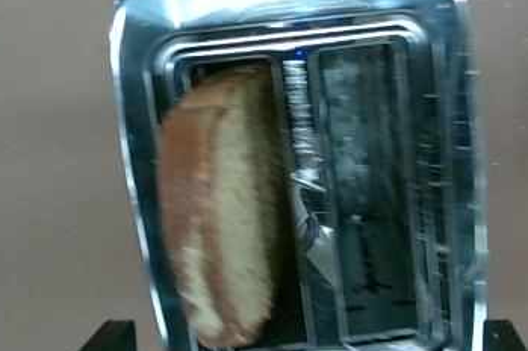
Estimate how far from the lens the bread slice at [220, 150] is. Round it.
about 9 in

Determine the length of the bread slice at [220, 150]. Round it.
about 4 in

